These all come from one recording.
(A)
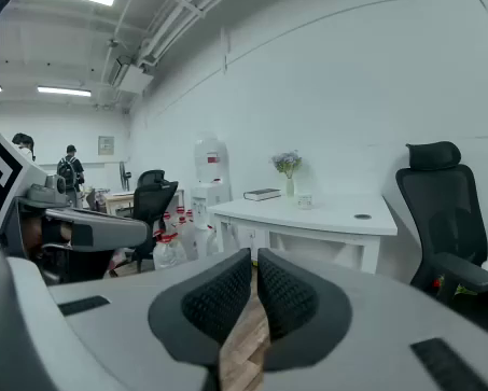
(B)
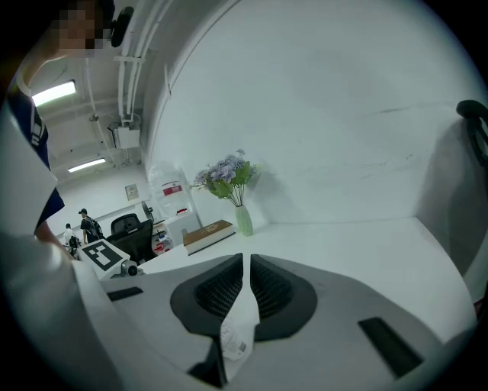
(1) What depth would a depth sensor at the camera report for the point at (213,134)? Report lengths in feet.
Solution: 2.0 feet.
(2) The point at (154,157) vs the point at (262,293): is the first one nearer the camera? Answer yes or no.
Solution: No.
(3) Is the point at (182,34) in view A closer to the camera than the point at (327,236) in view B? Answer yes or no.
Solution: No.
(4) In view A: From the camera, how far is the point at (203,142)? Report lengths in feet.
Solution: 5.2 feet.
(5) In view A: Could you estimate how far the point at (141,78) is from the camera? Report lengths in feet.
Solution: 8.3 feet.
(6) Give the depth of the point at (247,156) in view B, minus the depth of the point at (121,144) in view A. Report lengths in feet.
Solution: -13.4 feet.
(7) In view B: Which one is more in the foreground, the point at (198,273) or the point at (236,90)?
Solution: The point at (198,273).
